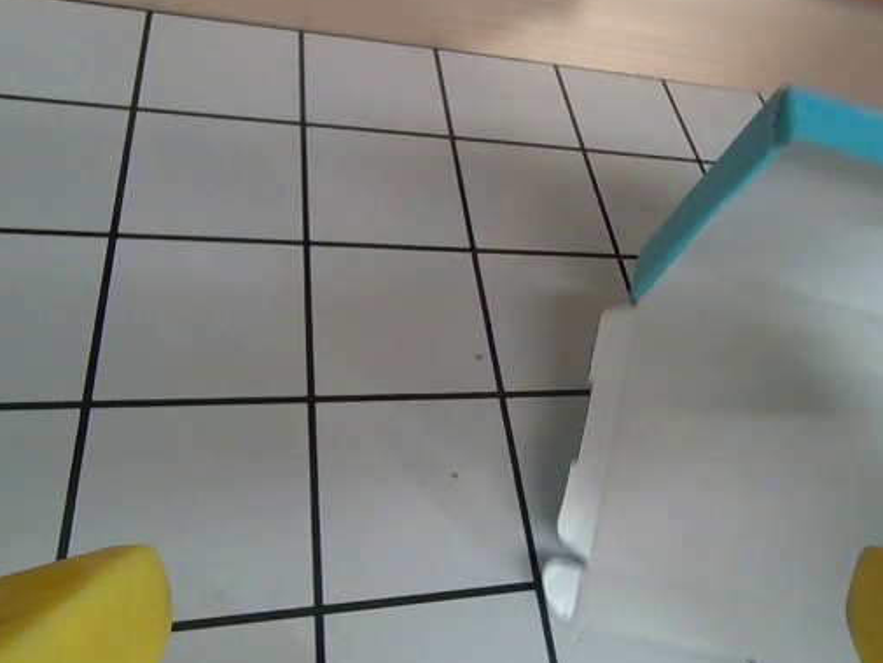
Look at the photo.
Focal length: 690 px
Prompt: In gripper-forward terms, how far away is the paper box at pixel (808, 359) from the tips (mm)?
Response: Still 261 millimeters.

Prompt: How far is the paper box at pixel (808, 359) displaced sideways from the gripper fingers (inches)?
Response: Roughly 6.6 inches right.

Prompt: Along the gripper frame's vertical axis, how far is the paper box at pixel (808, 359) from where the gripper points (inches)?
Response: Move the gripper 4.3 inches down.

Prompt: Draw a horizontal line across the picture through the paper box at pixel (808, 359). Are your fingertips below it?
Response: Yes.

